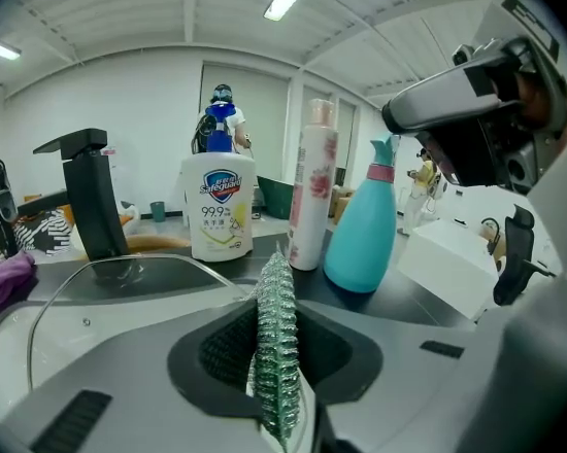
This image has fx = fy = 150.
**Hey, which is nearer the camera, the surface at column 365, row 105 or the surface at column 259, row 100?**
the surface at column 259, row 100

**camera to the surface at column 260, row 195 distance pls**
2.59 m

**Identify the one closer to the camera: the surface at column 153, row 260 or the surface at column 338, row 206.**
the surface at column 153, row 260

**Please tell me the depth of the surface at column 408, row 223 as seen from the camera.**
2.51 m

**Estimate how far from the lens the surface at column 268, row 163 is.**
2.83 m

**How far apart are the surface at column 365, row 105 and the surface at column 408, row 223 in real space, point to point?**
2.98 m

